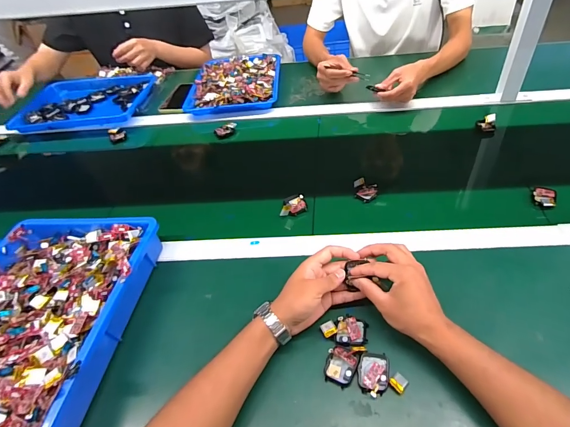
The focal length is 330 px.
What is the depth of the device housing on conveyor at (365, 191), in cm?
64.7
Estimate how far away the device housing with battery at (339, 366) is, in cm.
42.8
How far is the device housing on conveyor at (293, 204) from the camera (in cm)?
63.0
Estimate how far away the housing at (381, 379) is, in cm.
42.1
